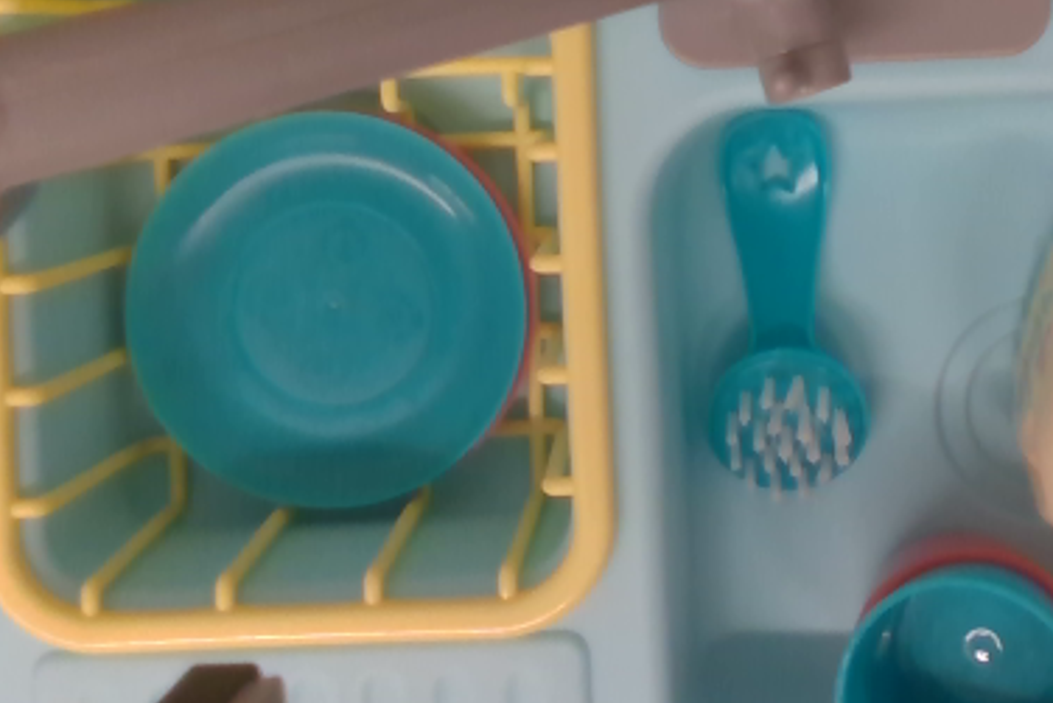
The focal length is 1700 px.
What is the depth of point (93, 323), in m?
0.418
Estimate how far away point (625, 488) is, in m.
0.382
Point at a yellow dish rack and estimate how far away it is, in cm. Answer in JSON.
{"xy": [4, 348], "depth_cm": 38.2}
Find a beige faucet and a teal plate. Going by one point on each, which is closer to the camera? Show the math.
Beige faucet: at (368, 26), depth ≈ 20.6 cm
Teal plate: at (326, 306), depth ≈ 42.8 cm
Compare the depths: 20.6 < 42.8
Answer: beige faucet
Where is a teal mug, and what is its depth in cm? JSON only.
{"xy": [970, 684], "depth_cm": 40.5}
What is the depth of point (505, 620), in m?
0.376
